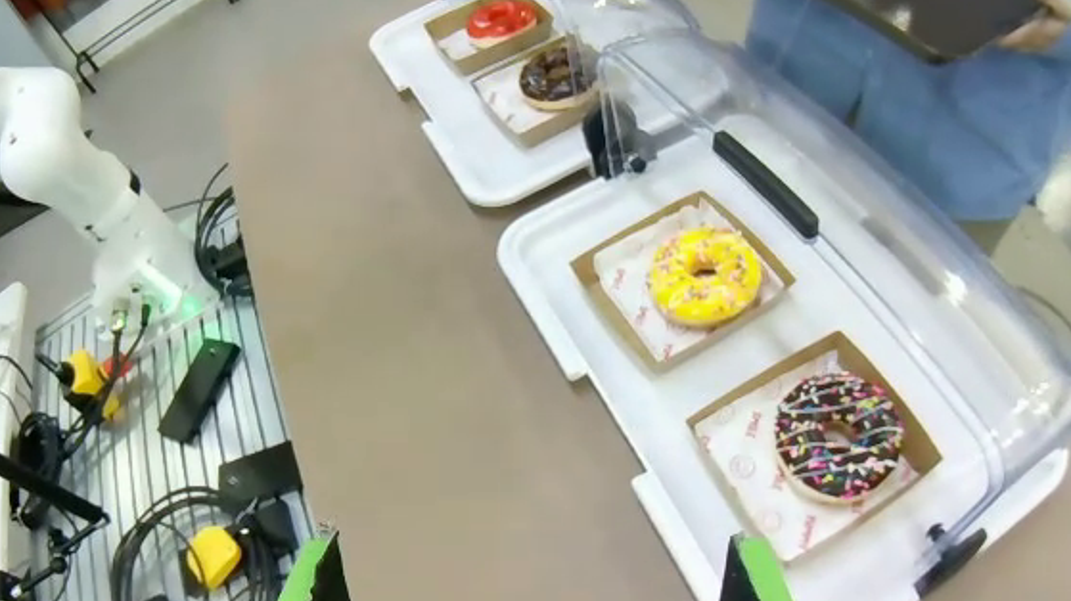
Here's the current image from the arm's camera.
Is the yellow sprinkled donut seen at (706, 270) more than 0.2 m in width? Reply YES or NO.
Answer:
NO
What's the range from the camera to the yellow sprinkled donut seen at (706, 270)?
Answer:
0.563 m
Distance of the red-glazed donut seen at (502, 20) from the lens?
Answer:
0.824 m
